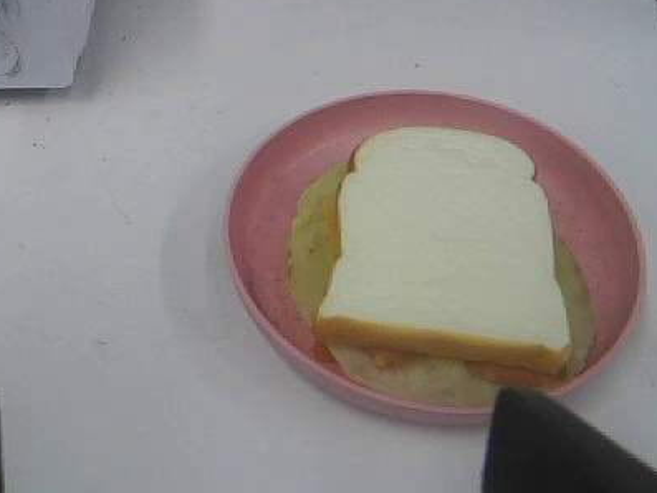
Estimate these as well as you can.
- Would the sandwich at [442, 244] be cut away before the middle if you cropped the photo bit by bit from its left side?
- No.
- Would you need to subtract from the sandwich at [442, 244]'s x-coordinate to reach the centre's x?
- Yes.
